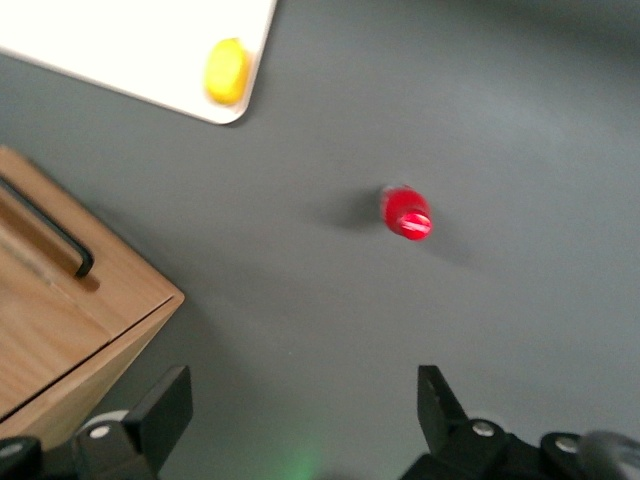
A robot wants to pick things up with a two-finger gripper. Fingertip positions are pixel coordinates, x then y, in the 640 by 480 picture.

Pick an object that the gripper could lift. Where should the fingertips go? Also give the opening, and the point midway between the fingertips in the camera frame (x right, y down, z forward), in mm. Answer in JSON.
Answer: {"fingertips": [[386, 235], [430, 200]], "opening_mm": 55, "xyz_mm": [83, -22, 386]}

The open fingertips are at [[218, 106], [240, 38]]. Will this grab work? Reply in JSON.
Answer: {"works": true}

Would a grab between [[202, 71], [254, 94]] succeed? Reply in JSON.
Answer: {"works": true}

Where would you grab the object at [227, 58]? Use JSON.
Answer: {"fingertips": [[202, 72], [256, 88]]}

